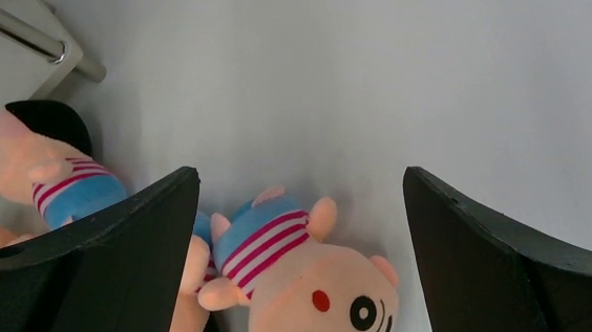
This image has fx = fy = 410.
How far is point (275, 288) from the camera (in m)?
0.29
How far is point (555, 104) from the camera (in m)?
0.36
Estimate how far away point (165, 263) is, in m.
0.11
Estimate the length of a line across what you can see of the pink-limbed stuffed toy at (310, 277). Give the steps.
Real size ≈ 14.0 cm
Opposite edges: (220, 277), (397, 277)
Size in the image = 397 - 220 = 177 px
